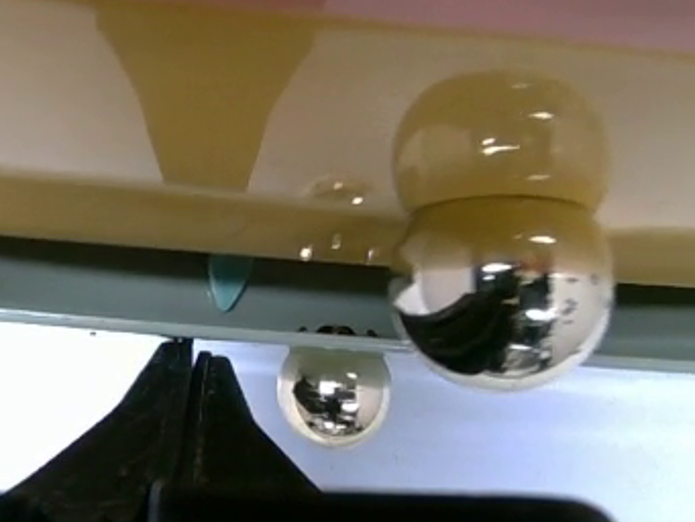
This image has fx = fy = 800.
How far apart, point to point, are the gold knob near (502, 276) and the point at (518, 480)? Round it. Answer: 16 centimetres.
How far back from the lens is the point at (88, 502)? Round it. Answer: 8 centimetres.
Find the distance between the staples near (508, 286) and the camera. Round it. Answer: Not in frame.
